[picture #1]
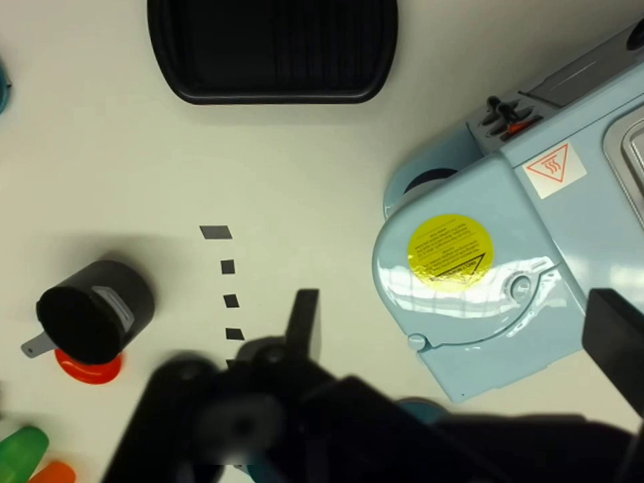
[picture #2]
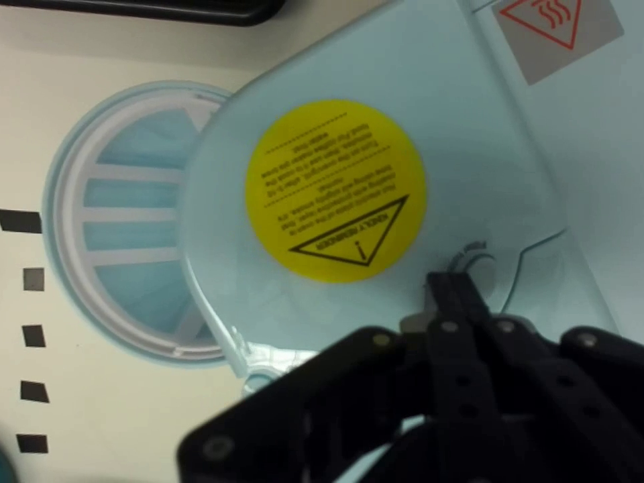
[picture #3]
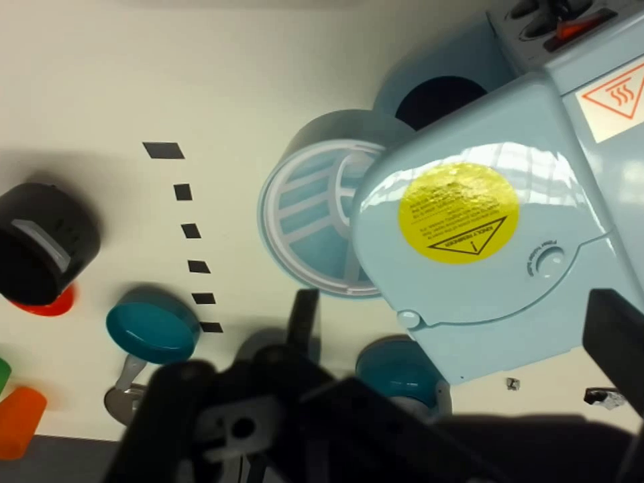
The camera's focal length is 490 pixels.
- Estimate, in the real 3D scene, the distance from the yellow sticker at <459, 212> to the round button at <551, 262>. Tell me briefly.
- About 6.1 cm, straight-line.
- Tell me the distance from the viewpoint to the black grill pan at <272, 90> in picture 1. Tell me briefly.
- About 53.4 cm from the camera.
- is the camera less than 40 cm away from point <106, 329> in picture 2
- yes
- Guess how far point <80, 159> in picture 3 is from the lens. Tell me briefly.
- 53.1 cm.
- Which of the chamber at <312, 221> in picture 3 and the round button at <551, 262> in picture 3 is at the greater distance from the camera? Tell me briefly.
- Farther: the chamber
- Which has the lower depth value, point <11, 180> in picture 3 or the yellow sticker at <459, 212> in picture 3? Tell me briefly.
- Closer: the yellow sticker at <459, 212> in picture 3
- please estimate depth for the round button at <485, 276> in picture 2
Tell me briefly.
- I'd say 16.8 cm.
